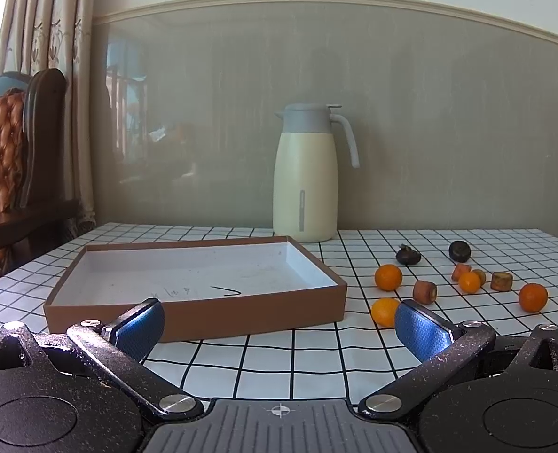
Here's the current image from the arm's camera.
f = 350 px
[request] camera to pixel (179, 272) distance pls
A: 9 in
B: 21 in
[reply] B
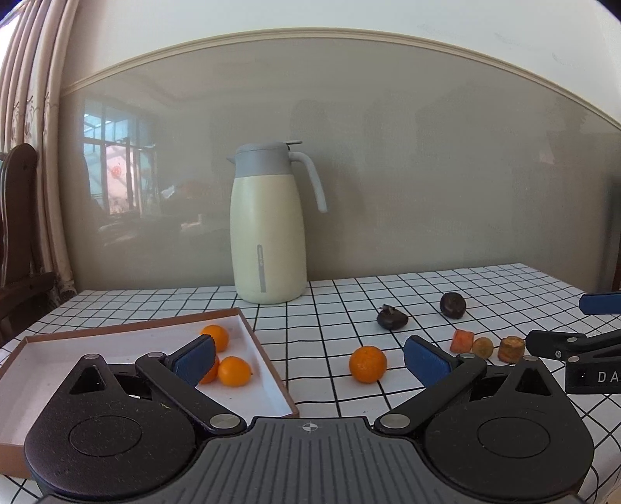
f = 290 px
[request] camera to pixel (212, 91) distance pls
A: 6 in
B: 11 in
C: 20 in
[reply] C
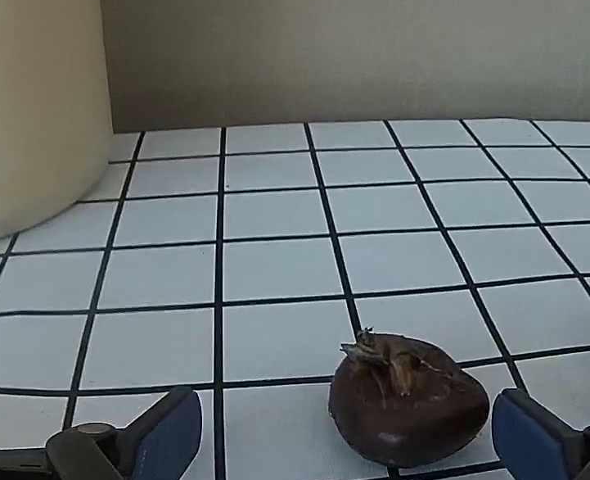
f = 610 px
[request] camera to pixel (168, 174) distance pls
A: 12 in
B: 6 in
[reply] A
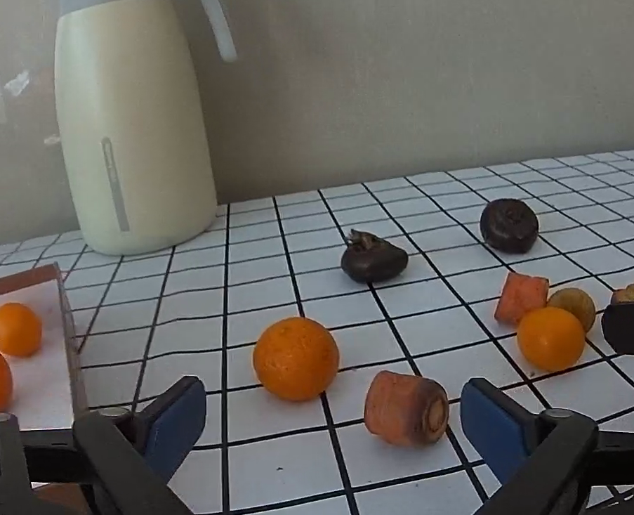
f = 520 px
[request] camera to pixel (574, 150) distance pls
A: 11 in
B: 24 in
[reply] B
